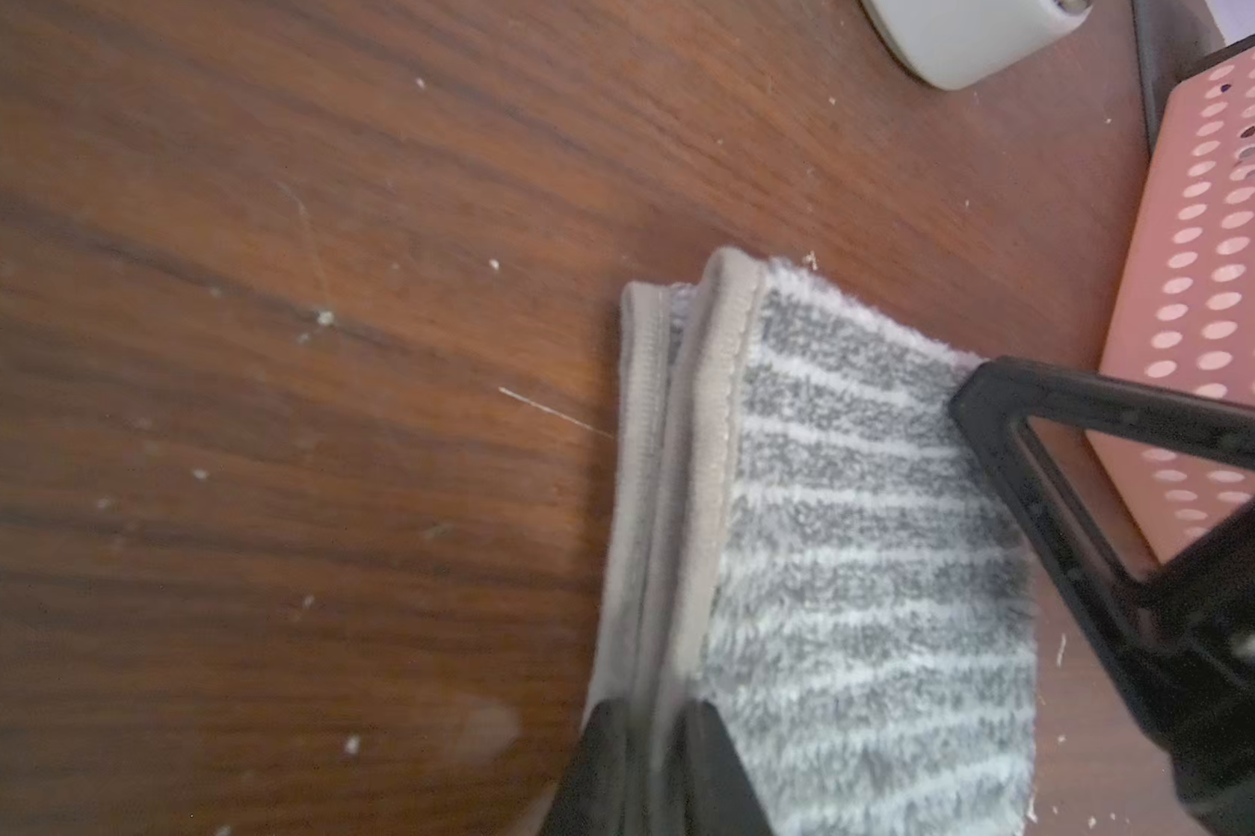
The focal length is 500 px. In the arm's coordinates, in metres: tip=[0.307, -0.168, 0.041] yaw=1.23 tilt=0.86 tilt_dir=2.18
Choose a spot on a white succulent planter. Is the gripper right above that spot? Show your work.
White succulent planter: pixel (964, 12)
Where the gripper would land: (649, 710)
Gap right in the image ≈ 0.084 m
Gap up in the image ≈ 0.168 m
Image right, in the arm's axes = (cos(yaw), sin(yaw)) = (cos(1.23), sin(1.23)) = (0.334, 0.942)
Image up, in the arm's axes = (-sin(yaw), cos(yaw)) = (-0.942, 0.334)
Move = gap right × image right + gap up × image up = 0.084 × (0.334, 0.942) + 0.168 × (-0.942, 0.334) = (-0.130, 0.135) m
Target = tip + move = (0.307, -0.168) + (-0.130, 0.135) = (0.177, -0.033) m
Distance to move = √((-0.130)² + 0.135²) = 0.187 m
Lined up (within 0.02 m)? 0.187 ≥ 0.02, so no
